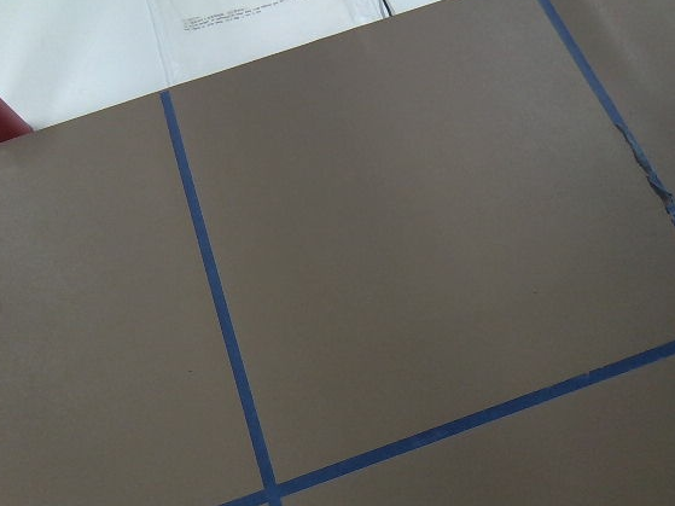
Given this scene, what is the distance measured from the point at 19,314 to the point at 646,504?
54.0 centimetres

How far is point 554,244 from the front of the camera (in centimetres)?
49.1

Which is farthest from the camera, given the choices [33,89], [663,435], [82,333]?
[33,89]

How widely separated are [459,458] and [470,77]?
356 mm

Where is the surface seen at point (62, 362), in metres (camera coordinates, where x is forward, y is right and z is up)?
(0.485, -0.238, -0.095)

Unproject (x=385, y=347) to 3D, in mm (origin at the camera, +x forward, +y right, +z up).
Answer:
(471, 41, -79)

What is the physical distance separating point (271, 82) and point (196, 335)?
0.864 ft

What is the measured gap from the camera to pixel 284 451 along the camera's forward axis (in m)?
0.448

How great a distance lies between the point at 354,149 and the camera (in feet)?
1.763

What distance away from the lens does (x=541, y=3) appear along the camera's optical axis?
0.581 m

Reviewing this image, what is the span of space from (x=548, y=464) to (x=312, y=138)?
0.351m

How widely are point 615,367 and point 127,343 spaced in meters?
0.409

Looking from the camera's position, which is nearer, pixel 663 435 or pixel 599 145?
pixel 663 435

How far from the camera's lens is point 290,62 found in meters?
0.577

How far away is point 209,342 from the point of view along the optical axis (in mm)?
483

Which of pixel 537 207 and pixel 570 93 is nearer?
pixel 537 207

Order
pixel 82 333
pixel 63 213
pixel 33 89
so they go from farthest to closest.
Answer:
pixel 33 89
pixel 63 213
pixel 82 333

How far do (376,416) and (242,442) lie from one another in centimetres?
11.0

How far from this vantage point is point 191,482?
44.5cm

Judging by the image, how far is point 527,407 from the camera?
0.447 m

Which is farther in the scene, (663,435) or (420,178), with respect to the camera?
(420,178)

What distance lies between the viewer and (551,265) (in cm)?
48.6

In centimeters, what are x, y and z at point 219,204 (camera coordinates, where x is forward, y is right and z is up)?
(52.7, -11.1, 4.5)
